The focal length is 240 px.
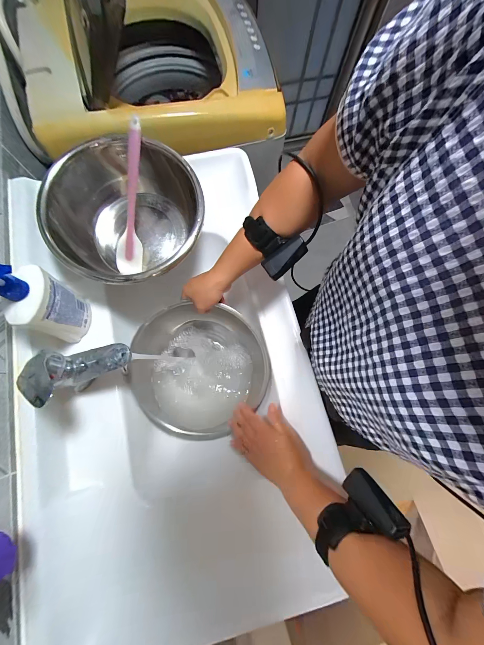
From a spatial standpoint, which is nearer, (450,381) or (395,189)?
(450,381)

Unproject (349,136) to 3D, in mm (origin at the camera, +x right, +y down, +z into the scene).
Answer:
(106, -183, 241)

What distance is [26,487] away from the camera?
1.173ft

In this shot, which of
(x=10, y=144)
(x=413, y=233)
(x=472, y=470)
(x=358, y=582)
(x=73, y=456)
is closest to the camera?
(x=472, y=470)

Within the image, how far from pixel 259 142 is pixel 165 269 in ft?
1.432

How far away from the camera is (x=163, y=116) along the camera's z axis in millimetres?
513

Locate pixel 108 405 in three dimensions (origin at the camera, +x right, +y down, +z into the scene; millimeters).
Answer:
(-253, 158, 464)

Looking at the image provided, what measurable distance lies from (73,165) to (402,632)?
0.726 m

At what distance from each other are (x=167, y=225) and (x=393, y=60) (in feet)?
1.474

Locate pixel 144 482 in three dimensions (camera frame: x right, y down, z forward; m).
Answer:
(-0.171, 0.282, 0.431)

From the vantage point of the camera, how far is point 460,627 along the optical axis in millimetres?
189

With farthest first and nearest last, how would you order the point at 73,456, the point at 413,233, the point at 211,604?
the point at 73,456, the point at 211,604, the point at 413,233

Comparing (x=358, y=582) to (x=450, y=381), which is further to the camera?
(x=358, y=582)

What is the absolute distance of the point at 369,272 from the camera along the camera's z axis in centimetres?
21.4

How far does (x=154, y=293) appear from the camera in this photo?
1.810 feet

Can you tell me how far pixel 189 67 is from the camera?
0.784 meters

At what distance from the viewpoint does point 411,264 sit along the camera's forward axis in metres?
0.183

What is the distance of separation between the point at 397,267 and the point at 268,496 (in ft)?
1.457

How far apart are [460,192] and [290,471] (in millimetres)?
374

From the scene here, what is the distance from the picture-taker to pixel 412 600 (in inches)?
9.22

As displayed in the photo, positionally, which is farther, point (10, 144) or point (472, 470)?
point (10, 144)

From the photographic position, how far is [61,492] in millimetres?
377

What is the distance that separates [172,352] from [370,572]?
0.448 meters
